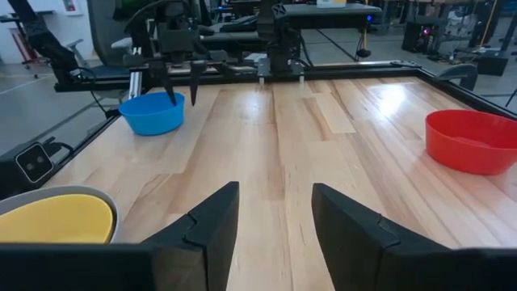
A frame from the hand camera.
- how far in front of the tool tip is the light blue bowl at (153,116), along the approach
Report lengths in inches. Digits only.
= 13.7
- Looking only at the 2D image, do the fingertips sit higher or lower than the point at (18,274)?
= higher
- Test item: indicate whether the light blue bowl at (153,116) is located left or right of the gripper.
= left
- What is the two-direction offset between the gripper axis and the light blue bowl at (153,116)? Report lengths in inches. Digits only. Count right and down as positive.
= (-7.5, 2.2)
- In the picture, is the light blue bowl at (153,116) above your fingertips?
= yes
